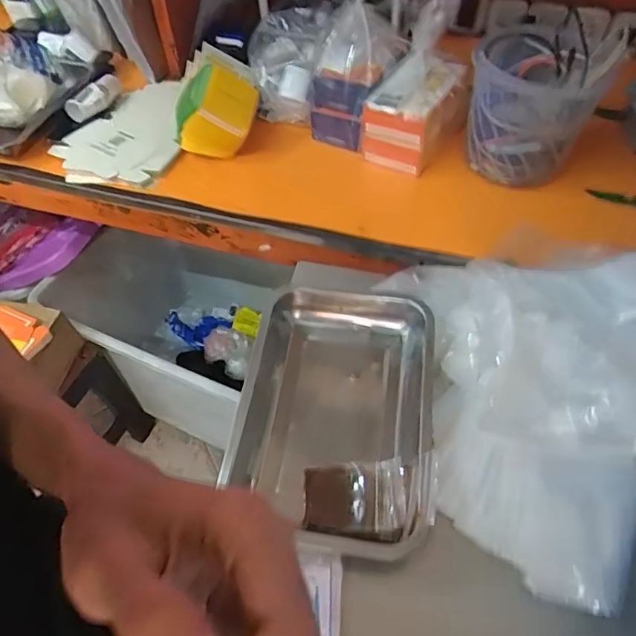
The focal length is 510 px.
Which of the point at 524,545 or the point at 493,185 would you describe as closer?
the point at 524,545

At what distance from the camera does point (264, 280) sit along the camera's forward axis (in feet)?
5.047

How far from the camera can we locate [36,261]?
4.334 feet

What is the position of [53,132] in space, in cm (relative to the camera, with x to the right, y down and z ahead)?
(-50.2, -35.1, 96.1)

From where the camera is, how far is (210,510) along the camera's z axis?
0.179 meters

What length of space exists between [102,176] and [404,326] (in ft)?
1.957

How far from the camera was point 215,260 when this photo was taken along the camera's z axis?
156.2 centimetres

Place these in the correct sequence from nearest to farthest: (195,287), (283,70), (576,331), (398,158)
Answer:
(576,331)
(398,158)
(283,70)
(195,287)

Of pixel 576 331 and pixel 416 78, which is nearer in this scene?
pixel 576 331

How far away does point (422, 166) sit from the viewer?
888mm

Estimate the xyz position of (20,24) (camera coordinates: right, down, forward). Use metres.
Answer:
(-0.716, -0.707, 1.221)

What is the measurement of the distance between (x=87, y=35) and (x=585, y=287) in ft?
3.610

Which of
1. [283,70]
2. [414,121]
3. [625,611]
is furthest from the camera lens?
[283,70]

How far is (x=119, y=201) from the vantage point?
87.5cm

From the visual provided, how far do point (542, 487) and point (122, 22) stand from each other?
1.085 metres

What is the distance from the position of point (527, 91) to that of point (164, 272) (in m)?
1.201

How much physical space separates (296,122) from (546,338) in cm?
66.1

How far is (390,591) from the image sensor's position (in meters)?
0.520

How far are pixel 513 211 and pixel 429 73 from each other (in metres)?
0.269

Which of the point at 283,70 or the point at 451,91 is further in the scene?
the point at 283,70

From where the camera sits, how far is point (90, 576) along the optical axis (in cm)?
16.3

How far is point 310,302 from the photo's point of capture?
655 mm

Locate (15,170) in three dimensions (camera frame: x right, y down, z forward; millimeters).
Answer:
(-542, -264, 909)
